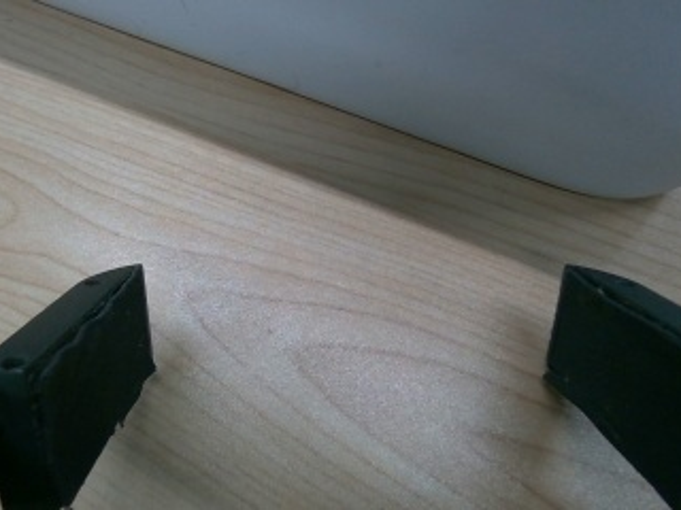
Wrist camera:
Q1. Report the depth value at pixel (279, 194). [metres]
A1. 0.12 m

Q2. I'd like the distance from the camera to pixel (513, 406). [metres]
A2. 0.10 m

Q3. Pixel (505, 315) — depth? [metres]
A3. 0.11 m

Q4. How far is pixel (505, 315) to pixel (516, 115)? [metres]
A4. 0.04 m

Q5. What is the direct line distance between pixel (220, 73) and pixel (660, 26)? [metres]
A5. 0.11 m

